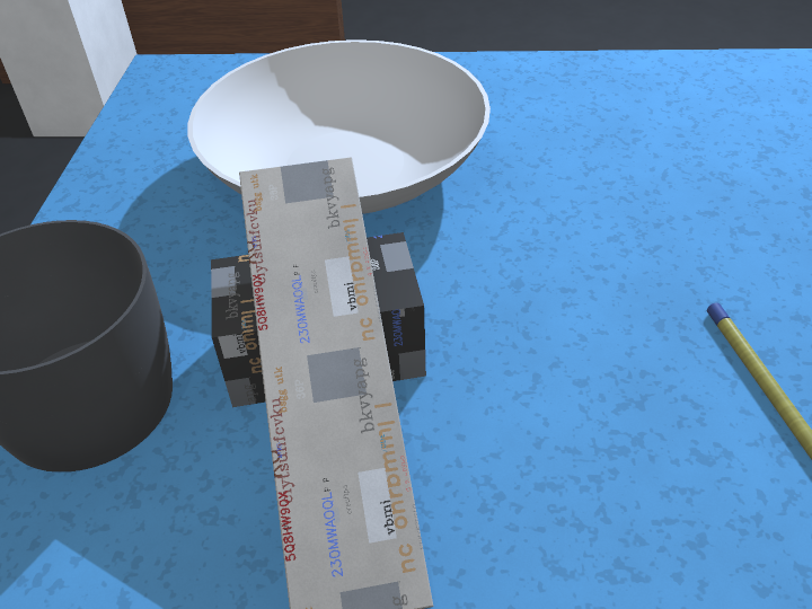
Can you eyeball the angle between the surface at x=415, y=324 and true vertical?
Roughly 0°
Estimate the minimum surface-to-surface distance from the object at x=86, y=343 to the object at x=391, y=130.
Roughly 8.7 cm
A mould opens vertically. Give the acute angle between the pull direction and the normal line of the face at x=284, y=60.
Roughly 65°
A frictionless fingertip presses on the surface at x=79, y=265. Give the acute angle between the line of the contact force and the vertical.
Roughly 87°
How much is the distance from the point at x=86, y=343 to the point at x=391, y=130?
Roughly 25.5 cm
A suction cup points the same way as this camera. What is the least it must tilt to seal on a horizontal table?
Roughly 46°
